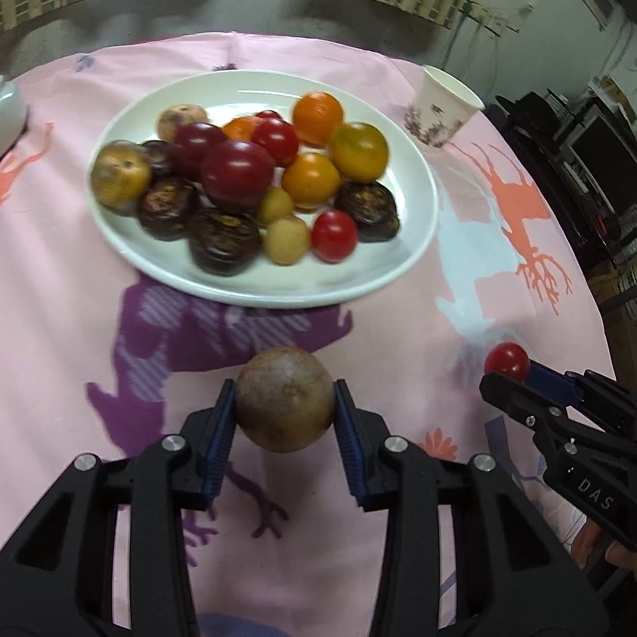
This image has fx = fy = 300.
Which way should a wrist camera swing, right or left, to re-center its view from the round brown fruit @ <285, 398> to the small red fruit @ <507, 360>? Answer in JSON. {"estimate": "right"}
If the small red fruit @ <507, 360> were spun around to face directly away from the round brown fruit @ <285, 398>, which side of the picture would it be facing, right or left? Answer in JSON. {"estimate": "right"}
